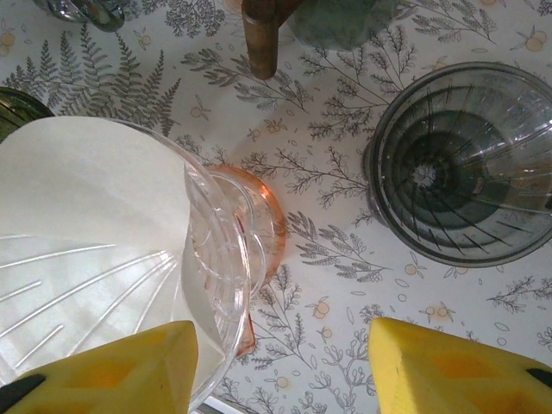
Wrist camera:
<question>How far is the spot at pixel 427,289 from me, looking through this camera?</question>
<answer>25.5 cm</answer>
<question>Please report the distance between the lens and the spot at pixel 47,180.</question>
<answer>11.8 cm</answer>
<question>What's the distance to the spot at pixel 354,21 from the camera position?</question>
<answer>22.0 cm</answer>
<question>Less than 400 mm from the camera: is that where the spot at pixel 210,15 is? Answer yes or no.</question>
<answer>yes</answer>
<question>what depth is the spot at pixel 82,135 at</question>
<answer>11.0 cm</answer>
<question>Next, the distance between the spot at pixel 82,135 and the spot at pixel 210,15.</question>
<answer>20.4 cm</answer>
